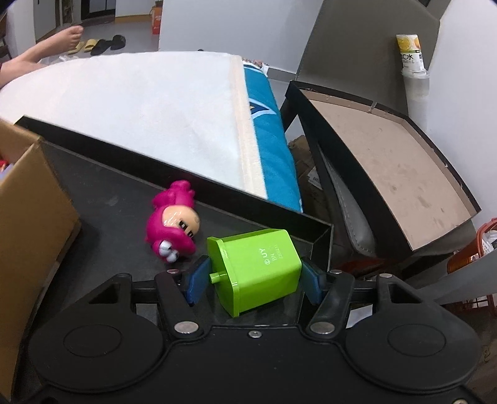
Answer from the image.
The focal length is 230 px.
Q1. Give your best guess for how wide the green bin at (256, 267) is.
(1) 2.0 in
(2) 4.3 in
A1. 1

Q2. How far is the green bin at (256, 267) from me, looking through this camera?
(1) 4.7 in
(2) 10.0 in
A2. 1

